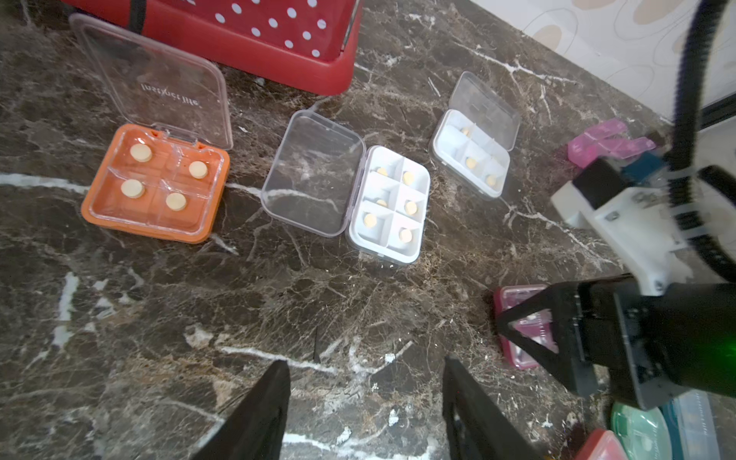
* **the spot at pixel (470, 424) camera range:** 72 mm
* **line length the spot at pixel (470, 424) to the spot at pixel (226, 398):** 159 mm
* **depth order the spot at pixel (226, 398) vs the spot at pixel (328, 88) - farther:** the spot at pixel (328, 88)
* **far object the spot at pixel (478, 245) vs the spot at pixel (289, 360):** the spot at pixel (478, 245)
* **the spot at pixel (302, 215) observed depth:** 212 mm
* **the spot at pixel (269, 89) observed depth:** 233 mm
